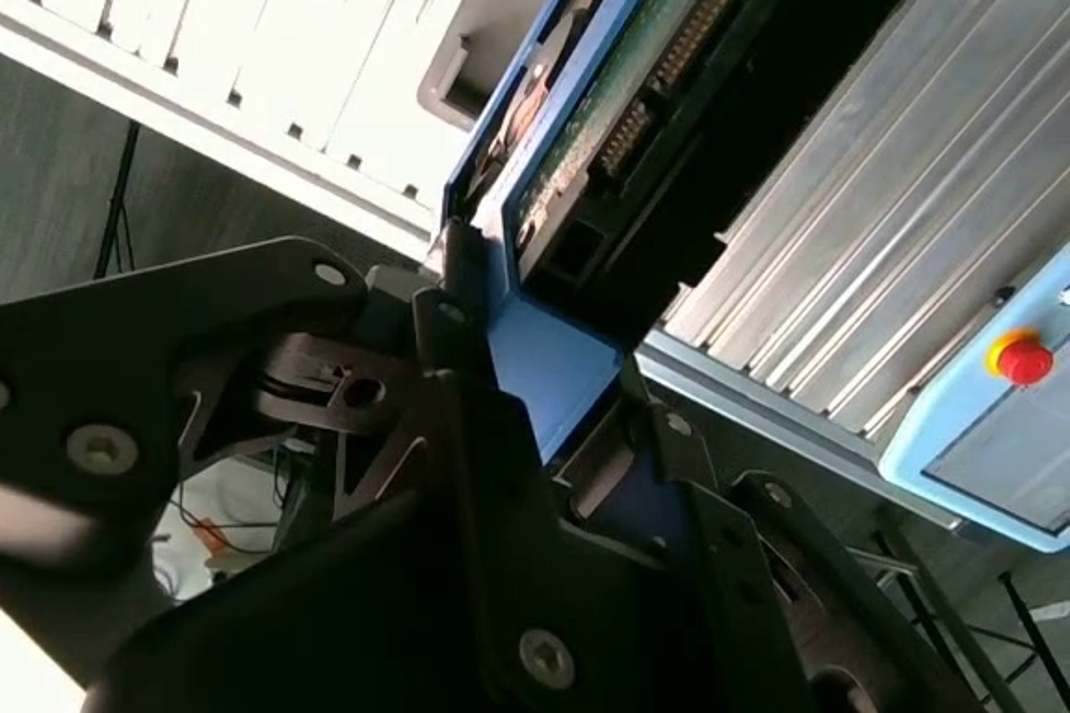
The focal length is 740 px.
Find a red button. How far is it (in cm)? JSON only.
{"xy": [1018, 361], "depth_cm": 46.8}
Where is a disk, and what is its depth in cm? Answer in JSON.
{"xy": [615, 93], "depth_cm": 12.3}
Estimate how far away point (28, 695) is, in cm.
6.5
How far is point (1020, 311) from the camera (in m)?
0.47
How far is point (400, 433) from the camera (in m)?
0.10
